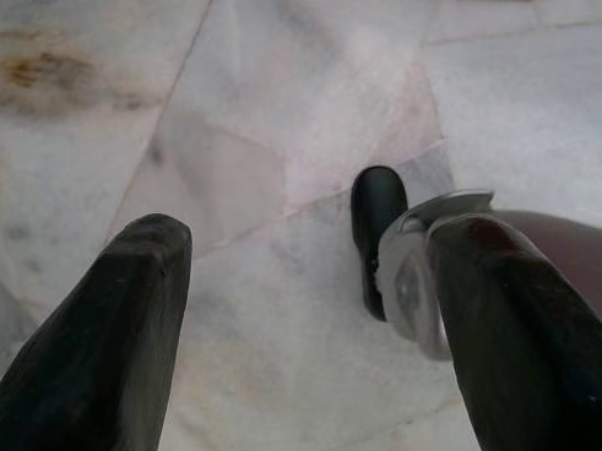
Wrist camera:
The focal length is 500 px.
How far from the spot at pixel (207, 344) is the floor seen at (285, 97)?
13.3 inches
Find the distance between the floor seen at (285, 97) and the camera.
24.5 inches
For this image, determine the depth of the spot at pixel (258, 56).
24.4 inches
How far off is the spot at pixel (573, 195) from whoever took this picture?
24.7 inches
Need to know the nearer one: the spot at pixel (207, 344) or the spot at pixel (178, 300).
The spot at pixel (178, 300)
